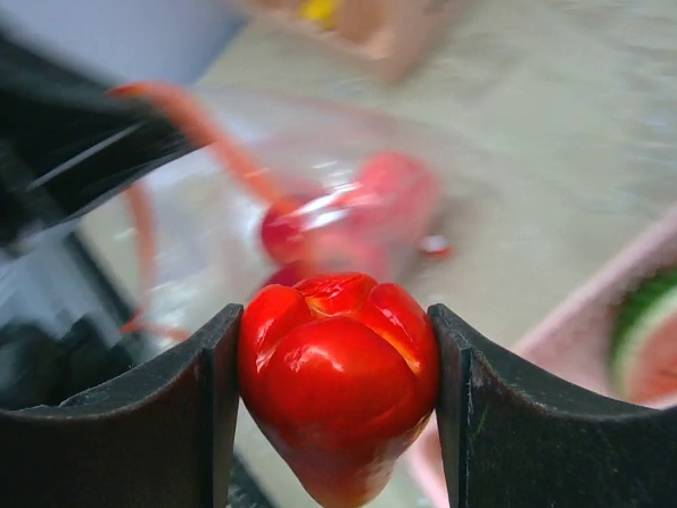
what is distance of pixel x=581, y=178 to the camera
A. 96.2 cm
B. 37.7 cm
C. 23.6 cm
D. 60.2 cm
B.
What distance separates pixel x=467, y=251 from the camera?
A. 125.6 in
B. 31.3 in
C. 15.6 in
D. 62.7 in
C.
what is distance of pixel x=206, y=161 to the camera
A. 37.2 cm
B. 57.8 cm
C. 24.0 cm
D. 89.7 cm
B.
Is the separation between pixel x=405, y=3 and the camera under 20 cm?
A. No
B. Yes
A.
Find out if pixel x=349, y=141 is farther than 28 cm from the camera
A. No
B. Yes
B.
